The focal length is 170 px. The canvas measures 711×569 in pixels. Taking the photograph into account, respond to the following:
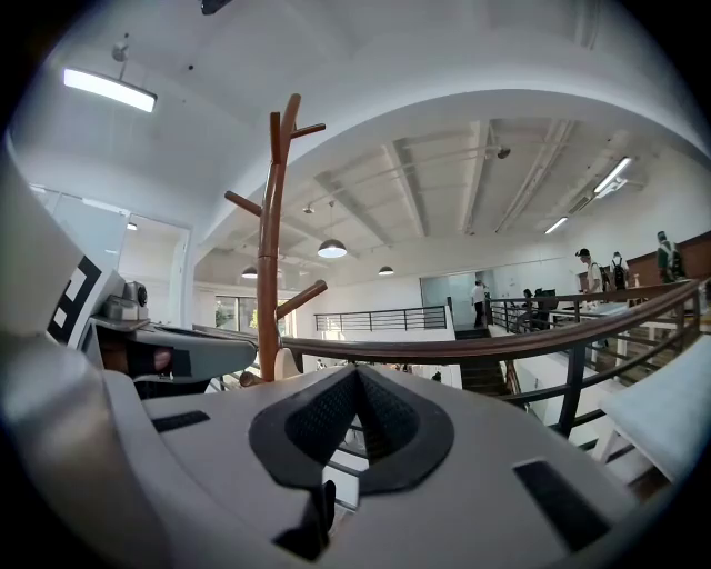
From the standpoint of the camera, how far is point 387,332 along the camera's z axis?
5962 millimetres

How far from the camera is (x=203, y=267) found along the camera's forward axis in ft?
12.464

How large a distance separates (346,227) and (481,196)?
11.991 feet

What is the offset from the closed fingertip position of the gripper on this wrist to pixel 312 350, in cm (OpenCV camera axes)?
(-22.8, 30.7, 73.3)

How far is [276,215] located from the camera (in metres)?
0.253

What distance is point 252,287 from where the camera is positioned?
511.9 cm

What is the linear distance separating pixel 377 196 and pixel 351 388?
405.9 cm

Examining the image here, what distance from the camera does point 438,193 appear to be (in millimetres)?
3455

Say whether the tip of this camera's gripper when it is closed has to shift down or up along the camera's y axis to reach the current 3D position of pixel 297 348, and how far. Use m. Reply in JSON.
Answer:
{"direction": "down", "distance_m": 0.317}

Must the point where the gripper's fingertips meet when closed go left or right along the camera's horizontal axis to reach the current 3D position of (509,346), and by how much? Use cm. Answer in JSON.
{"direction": "right", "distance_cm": 53.9}

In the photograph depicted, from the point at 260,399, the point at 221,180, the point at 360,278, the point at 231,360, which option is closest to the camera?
the point at 260,399

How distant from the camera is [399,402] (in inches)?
2.70

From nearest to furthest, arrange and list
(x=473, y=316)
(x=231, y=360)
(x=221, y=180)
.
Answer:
(x=231, y=360)
(x=221, y=180)
(x=473, y=316)

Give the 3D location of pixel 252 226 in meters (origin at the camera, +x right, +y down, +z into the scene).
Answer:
(-2.535, -1.377, 3.589)

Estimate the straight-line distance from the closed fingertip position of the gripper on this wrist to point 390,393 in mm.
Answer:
40

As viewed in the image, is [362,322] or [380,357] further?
[362,322]

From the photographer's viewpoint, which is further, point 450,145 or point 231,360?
point 450,145

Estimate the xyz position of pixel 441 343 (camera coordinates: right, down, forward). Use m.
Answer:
(0.329, 0.238, 0.593)

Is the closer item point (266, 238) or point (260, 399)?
point (260, 399)

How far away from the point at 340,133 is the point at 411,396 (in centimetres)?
124.9

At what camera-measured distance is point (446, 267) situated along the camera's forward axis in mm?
5099

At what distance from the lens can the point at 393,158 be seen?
254.3 cm

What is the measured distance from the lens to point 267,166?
49.24 inches

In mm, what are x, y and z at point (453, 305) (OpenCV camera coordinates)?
(3288, 759, 5237)

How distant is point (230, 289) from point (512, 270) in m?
9.100

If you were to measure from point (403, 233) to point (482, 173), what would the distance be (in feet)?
9.668

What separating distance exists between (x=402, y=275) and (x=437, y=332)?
227.0 cm
